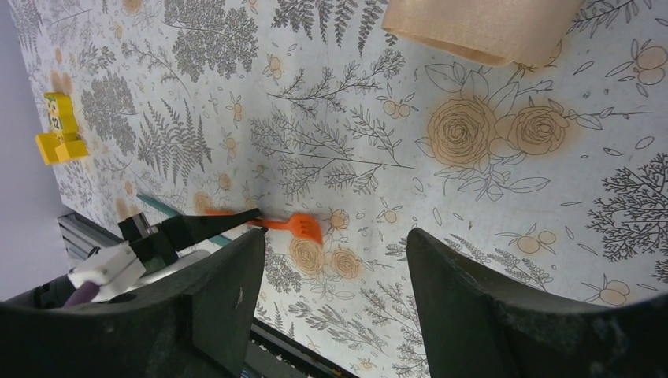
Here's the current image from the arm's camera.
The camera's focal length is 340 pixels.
- Is the separation between the spot at [428, 183] and the camera under 40 centimeters?
- Yes.
- What's the spatial distance between the spot at [162, 318] and the spot at [428, 183] in cm? No need to be exact.
- About 19 centimeters.
- Tell me which of the spot at [411, 247] and the spot at [200, 196] sits nearer to the lens.
- The spot at [411, 247].
- quick check: the spot at [220, 28] or the spot at [609, 255] closer to cam?
- The spot at [609, 255].
- Check which of the spot at [238, 204] and the spot at [162, 318] is farther from the camera.
- The spot at [238, 204].
- I want to know how far the spot at [220, 28] is from the spot at [609, 255]. (in cm) No need to be exact.
- About 32 centimeters.
- What's the distance between the spot at [411, 247] and the spot at [238, 204] in cm? No need to be exact.
- About 24 centimeters.
